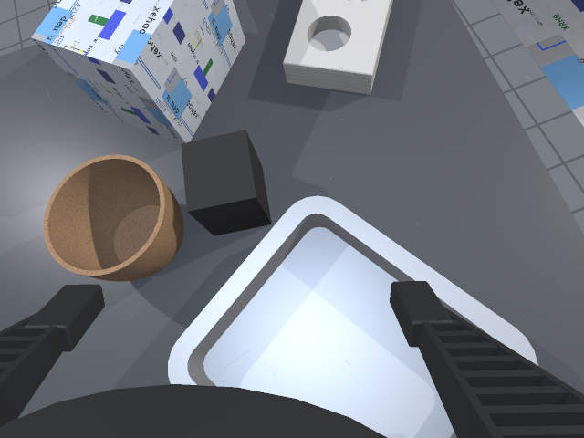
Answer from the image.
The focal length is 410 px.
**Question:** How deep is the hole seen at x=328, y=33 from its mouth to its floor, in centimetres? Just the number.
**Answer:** 1.1

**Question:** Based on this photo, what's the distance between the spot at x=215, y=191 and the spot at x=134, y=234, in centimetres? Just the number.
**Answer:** 6.8

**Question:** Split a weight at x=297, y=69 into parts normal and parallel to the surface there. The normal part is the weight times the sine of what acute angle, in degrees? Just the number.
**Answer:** 1

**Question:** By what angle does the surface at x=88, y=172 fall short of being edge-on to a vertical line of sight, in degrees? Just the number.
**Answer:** 1

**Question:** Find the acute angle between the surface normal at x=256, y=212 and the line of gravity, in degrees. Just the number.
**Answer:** 90

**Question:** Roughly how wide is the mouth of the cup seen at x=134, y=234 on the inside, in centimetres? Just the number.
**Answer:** 5.3

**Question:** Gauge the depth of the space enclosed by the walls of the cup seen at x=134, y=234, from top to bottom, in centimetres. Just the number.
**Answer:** 4.2

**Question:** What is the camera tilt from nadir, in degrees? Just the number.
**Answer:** 20

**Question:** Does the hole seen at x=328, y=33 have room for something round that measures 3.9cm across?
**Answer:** Nope

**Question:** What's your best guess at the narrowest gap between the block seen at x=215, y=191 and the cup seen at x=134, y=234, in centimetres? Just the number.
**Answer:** 0.8

